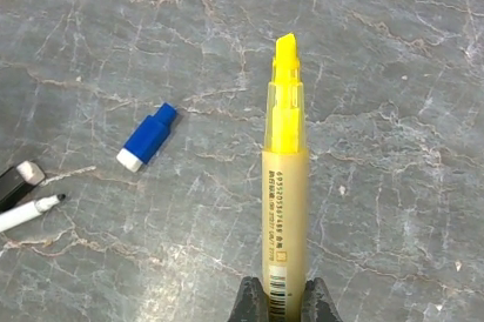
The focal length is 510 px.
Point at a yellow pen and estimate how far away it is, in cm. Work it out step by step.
Location: (284, 148)
Endpoints: (263, 233), (306, 233)
Span in pixels = 306 - 263 = 43 px
True span ~ 1.0 cm
Distance from the camera = focal length * true span / span in pixels = 510 * 1.0 / 43 = 11.9 cm
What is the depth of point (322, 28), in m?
0.29
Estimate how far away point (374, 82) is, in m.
0.29
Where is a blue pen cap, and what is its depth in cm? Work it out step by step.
Location: (149, 135)
Endpoints: (127, 166), (170, 106)
Span in pixels = sqrt((170 - 127)**2 + (166 - 106)**2) = 74 px
True span ~ 4.1 cm
Distance from the camera = focal length * true span / span in pixels = 510 * 4.1 / 74 = 28.3 cm
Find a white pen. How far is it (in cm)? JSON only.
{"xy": [35, 207], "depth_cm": 27.7}
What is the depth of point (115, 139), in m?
0.29
